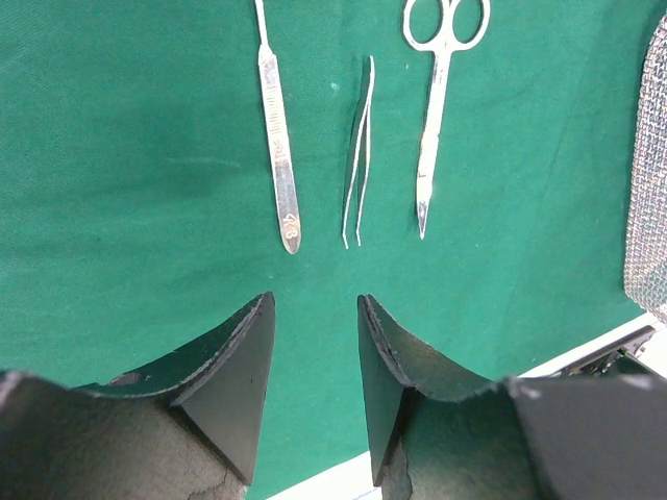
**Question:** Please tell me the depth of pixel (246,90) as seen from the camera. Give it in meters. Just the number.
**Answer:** 0.174

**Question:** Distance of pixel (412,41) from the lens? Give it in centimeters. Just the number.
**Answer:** 19.6

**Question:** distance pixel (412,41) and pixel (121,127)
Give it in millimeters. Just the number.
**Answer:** 137

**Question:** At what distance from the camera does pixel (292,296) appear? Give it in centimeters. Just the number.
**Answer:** 24.2

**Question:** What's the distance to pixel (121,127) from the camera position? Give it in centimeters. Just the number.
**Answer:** 15.9

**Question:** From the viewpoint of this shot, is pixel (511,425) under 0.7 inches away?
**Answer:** No.

